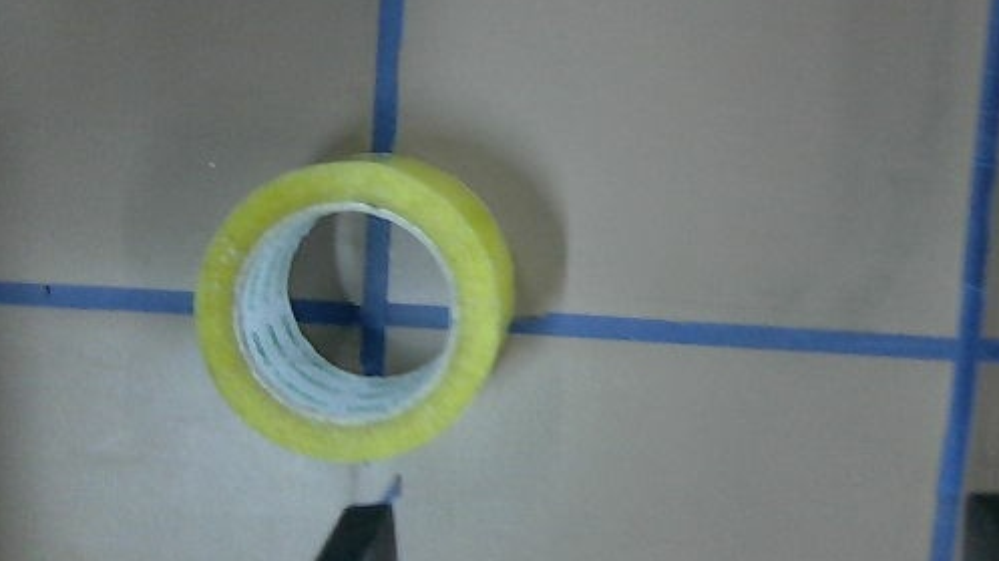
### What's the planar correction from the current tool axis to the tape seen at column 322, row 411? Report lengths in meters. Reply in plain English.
To center the tape seen at column 322, row 411 on the tool axis, the gripper moves 0.117 metres left and 0.045 metres down.

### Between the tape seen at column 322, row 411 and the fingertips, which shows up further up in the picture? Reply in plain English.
In the picture, the tape seen at column 322, row 411 appears further up.

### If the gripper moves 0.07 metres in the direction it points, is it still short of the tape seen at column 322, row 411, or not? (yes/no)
Yes

